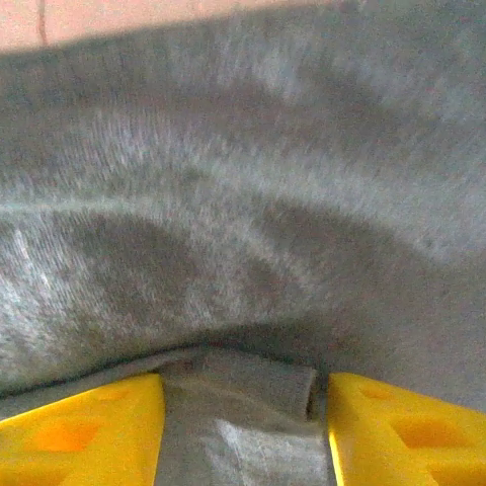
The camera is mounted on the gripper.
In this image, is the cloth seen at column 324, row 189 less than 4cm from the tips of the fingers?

No.

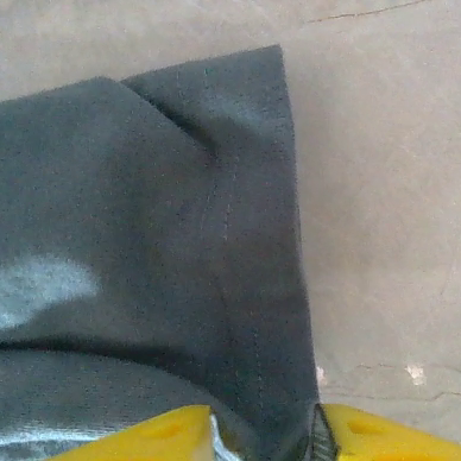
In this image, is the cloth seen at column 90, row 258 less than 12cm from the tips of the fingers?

Yes.

